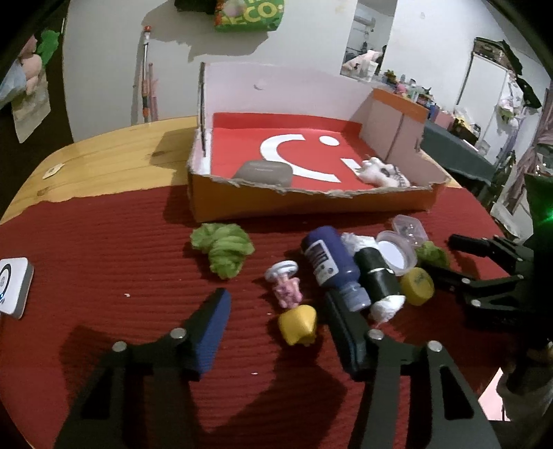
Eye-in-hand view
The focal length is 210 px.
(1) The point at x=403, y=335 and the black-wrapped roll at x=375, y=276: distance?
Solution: about 5.1 cm
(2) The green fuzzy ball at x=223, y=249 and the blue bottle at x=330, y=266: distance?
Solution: about 6.2 cm
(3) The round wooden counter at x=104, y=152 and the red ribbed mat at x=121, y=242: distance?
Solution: about 23.5 cm
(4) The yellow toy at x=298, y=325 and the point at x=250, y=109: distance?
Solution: about 29.7 cm
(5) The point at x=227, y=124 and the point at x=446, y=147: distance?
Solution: about 106.4 cm
